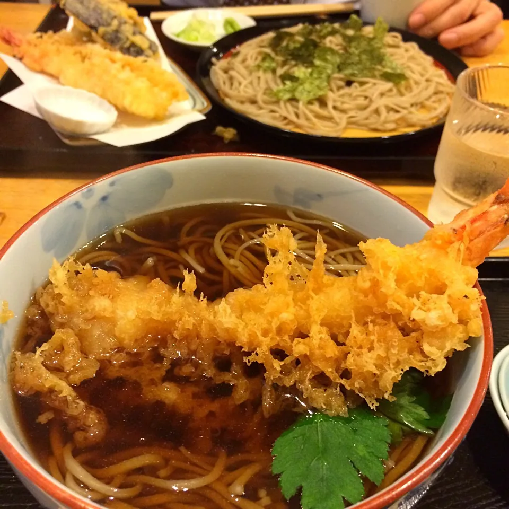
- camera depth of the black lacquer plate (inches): 28.5
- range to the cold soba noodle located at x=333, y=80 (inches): 26.1
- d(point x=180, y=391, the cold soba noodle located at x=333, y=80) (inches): 13.8
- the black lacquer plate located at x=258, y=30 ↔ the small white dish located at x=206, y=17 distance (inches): 2.4
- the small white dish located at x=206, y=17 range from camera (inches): 29.5
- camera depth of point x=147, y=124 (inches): 22.6
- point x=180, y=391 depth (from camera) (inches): 16.5
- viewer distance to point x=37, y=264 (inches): 16.7
